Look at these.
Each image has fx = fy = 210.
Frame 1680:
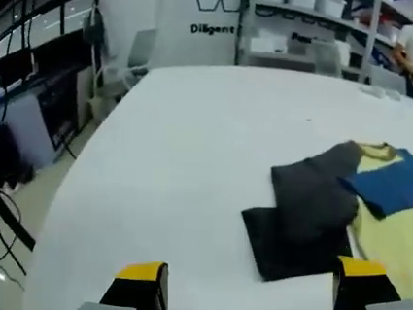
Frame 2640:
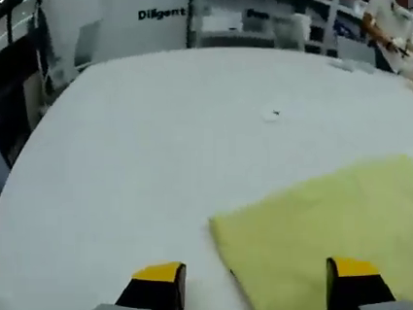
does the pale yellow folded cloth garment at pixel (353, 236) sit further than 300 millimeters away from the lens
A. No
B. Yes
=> A
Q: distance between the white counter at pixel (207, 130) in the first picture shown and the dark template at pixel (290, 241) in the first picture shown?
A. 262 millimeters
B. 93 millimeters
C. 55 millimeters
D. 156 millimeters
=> A
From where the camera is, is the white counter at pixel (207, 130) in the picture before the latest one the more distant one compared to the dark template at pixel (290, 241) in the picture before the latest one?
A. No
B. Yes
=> B
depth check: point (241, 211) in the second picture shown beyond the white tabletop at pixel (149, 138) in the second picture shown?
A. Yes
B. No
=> B
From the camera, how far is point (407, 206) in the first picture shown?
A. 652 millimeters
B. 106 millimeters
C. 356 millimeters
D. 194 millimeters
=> D
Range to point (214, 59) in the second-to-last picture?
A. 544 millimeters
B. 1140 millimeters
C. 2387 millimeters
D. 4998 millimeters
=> C
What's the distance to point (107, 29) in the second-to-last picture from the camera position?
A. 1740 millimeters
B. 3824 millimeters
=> A
